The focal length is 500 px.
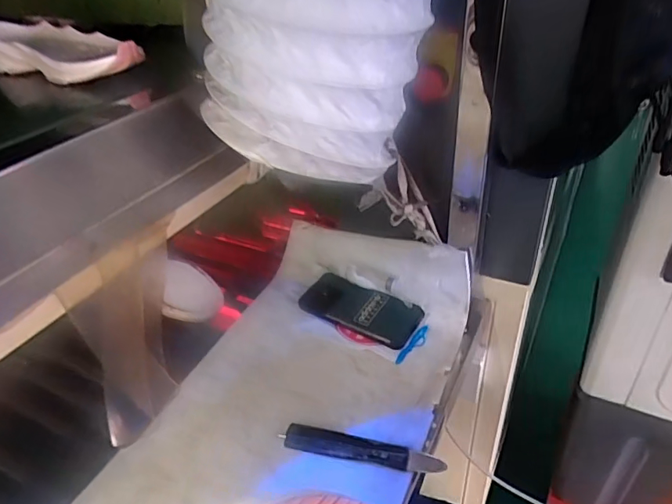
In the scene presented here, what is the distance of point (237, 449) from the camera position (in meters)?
0.537

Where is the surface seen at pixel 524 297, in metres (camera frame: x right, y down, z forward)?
(0.274, 0.067, 0.724)

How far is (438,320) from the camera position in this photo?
0.682m

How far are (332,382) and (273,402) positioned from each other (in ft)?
0.243

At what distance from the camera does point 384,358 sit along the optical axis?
0.629m

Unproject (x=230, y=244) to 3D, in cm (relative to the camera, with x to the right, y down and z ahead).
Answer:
(-19.0, -1.3, 89.5)

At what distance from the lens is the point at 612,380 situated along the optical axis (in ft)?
2.714

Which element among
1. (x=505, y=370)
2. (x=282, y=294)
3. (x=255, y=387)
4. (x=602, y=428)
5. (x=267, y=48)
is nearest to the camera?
(x=267, y=48)

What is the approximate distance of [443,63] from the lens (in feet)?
1.911

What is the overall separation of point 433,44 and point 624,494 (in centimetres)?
91.6

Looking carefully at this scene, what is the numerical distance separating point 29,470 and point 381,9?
2.098 feet

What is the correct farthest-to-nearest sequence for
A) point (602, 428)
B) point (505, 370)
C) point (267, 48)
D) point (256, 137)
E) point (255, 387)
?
1. point (602, 428)
2. point (505, 370)
3. point (255, 387)
4. point (256, 137)
5. point (267, 48)

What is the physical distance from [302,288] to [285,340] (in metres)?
0.104

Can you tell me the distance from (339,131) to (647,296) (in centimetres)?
53.5

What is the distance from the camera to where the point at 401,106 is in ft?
1.715

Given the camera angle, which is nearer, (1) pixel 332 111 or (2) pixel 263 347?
(1) pixel 332 111

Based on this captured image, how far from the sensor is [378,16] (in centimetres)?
40.4

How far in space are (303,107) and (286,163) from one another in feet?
0.202

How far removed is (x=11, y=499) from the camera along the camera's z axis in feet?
1.840

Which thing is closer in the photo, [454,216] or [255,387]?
[255,387]

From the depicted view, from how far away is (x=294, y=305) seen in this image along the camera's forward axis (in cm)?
71.4

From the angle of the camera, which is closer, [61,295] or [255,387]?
[61,295]

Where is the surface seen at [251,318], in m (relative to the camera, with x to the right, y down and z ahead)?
(-0.119, 0.093, 0.696)
